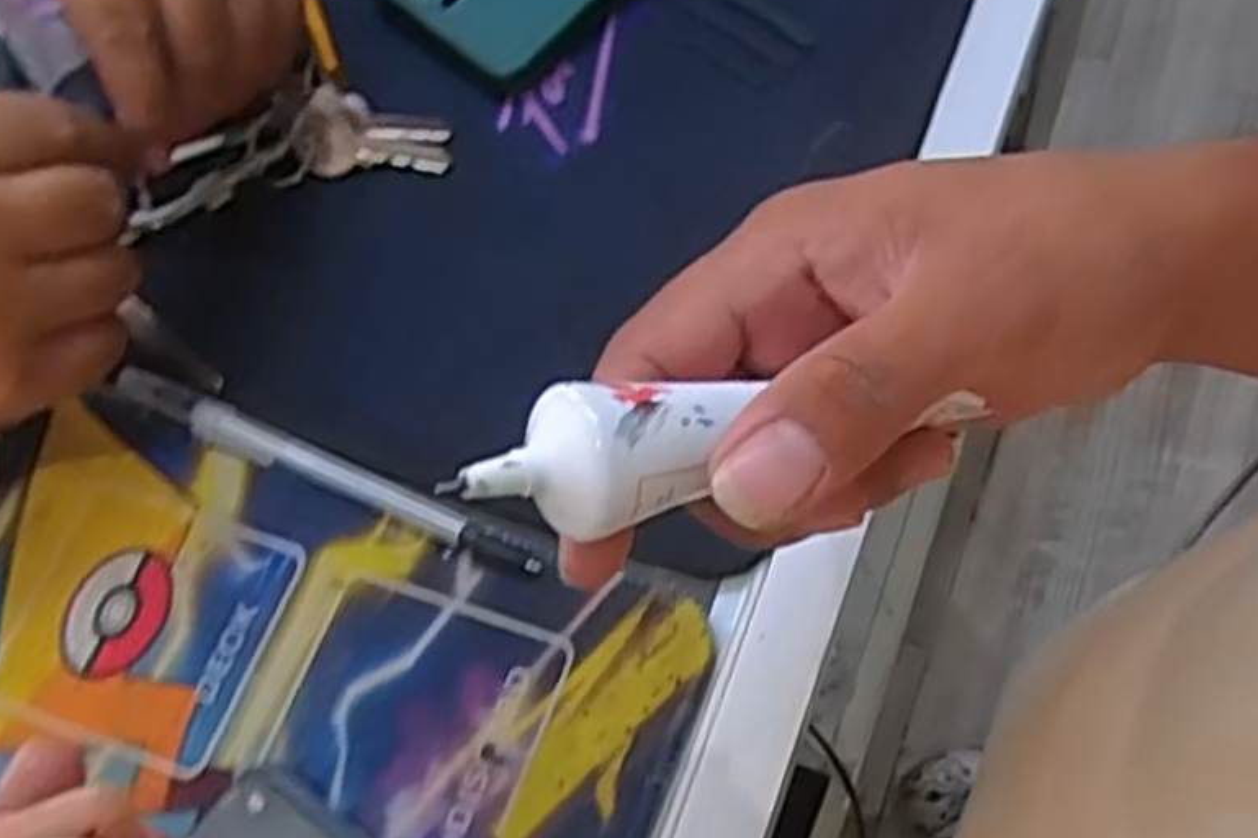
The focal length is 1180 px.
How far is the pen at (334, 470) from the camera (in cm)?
37.5
